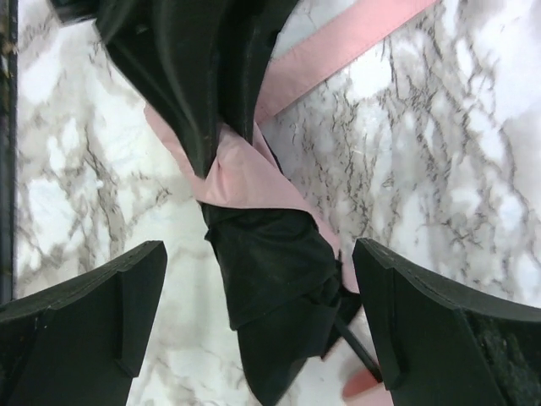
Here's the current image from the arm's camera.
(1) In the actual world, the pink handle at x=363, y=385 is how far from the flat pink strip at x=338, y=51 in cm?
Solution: 21.4 cm
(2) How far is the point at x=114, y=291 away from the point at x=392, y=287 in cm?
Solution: 8.6 cm
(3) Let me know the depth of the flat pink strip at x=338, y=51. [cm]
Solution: 21.0 cm
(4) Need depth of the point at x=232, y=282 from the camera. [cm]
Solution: 16.8 cm
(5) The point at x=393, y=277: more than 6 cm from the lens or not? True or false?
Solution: true
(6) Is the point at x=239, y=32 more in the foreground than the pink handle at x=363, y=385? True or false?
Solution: true
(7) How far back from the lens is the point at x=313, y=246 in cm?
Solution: 16.3 cm
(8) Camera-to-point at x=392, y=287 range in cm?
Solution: 10.3 cm
